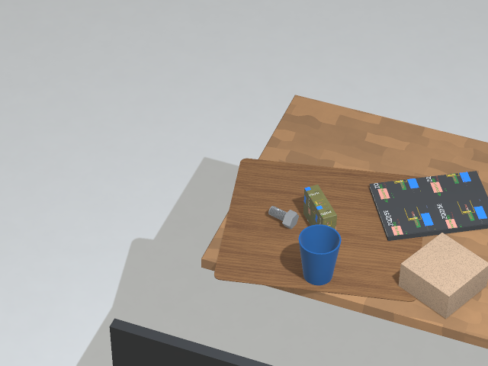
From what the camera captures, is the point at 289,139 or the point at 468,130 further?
the point at 468,130

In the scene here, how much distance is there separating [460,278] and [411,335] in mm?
952

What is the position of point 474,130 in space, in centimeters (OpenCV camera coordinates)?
(65.1, -14.7, 425.2)

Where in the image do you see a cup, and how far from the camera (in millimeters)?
(319, 253), 2752 millimeters

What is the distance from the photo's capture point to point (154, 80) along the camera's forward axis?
4411 mm

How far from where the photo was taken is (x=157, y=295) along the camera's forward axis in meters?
3.780

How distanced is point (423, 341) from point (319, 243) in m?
0.933

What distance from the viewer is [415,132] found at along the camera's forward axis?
3151 millimetres

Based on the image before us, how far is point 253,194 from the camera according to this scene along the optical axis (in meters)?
3.005

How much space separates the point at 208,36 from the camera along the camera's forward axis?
456.9 cm

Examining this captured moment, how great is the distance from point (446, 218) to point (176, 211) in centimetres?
120.9

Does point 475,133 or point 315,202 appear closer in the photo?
point 315,202

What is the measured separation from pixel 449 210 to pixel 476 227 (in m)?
0.065

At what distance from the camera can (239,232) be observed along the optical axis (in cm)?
292.7

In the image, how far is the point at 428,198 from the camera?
2.981m

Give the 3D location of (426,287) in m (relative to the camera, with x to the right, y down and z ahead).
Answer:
(0.334, 0.191, 2.759)

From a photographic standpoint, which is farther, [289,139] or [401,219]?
[289,139]

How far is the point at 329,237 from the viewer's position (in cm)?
281.5

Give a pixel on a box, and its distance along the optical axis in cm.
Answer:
(444, 274), 276.1 cm
